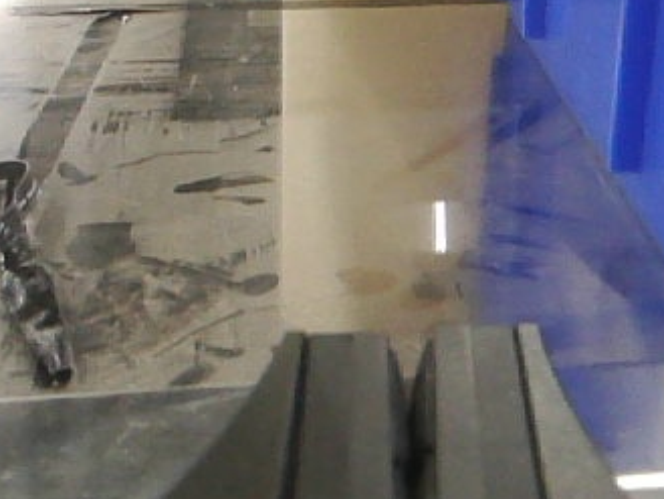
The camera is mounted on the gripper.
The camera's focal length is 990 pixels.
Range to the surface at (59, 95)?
16.5 in.

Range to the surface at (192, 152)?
14.5 in.

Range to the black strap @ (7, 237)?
12.4 in.

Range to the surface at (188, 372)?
10.0 in.

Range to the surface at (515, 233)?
12.2 in.

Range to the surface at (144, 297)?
11.2 in.

